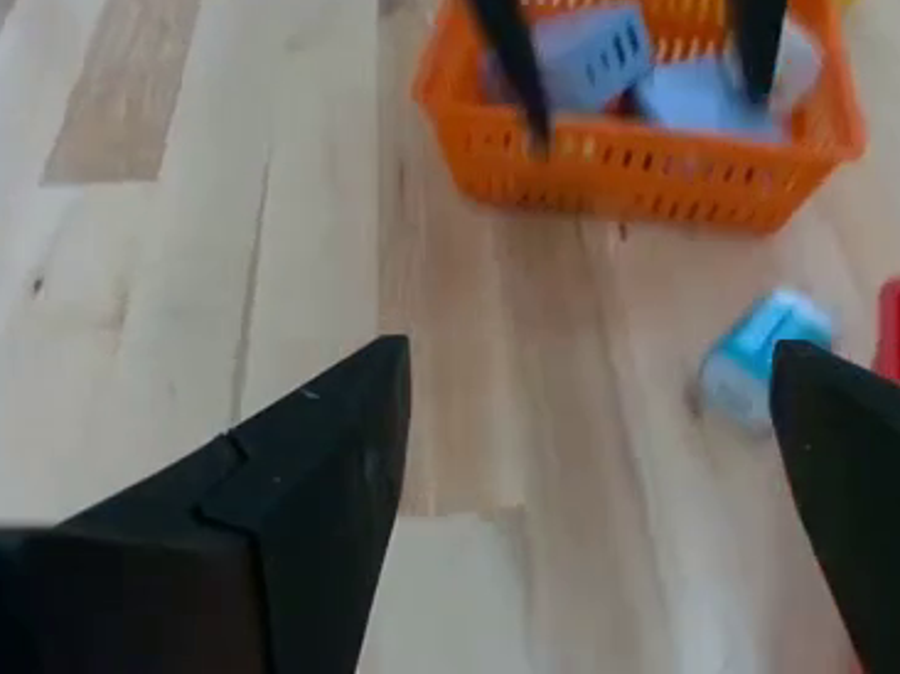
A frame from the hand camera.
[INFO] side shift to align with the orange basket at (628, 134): 1.1 in to the right
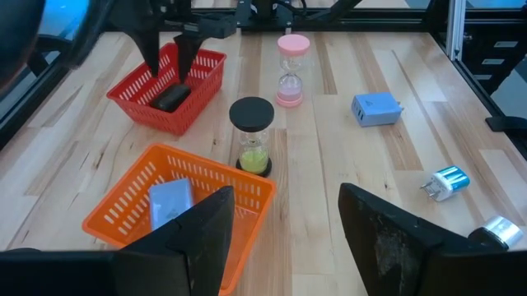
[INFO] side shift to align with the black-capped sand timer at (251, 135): 1.0 in to the left
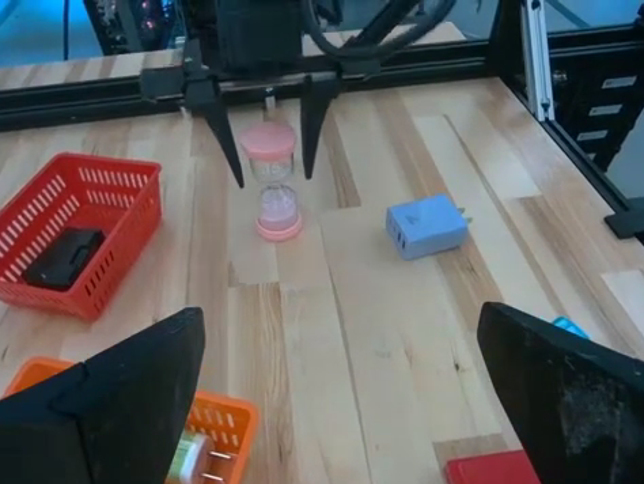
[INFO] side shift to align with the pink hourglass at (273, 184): 1.6 in to the left
